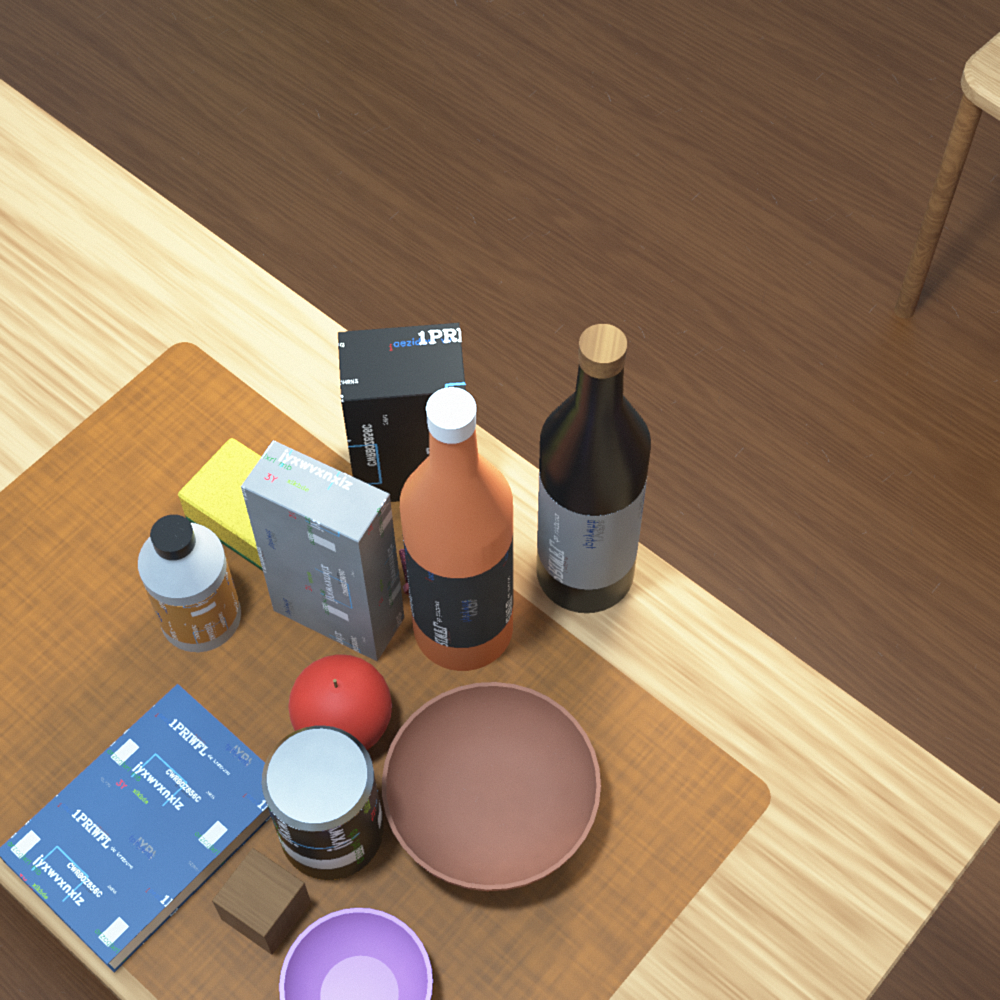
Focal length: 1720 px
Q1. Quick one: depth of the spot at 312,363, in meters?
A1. 1.43 meters

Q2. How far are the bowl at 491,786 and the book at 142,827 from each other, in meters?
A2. 0.25 meters

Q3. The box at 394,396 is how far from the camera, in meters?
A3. 1.24 meters

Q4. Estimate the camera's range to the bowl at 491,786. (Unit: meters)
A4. 1.24 meters

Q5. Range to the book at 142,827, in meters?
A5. 1.21 meters

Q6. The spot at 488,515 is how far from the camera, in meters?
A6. 1.12 meters

